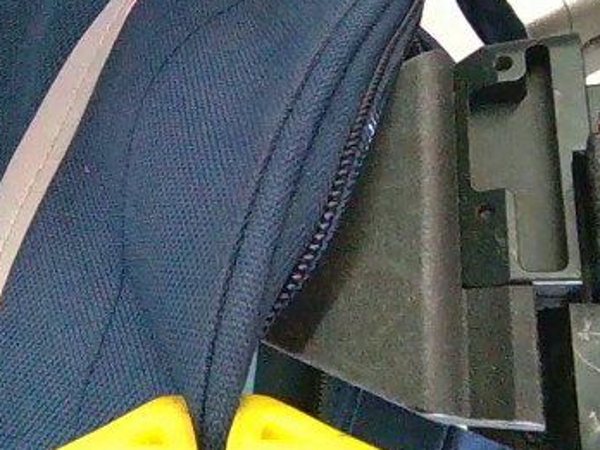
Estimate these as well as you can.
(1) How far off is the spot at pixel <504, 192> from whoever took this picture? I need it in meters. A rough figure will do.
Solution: 0.11 metres
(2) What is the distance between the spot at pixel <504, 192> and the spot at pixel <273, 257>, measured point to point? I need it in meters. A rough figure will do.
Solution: 0.04 metres
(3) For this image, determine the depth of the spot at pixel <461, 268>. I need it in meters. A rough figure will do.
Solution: 0.11 metres
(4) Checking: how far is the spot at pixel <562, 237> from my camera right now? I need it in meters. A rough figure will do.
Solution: 0.11 metres
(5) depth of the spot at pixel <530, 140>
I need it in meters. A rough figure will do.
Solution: 0.12 metres
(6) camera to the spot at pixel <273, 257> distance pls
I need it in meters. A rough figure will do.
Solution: 0.10 metres
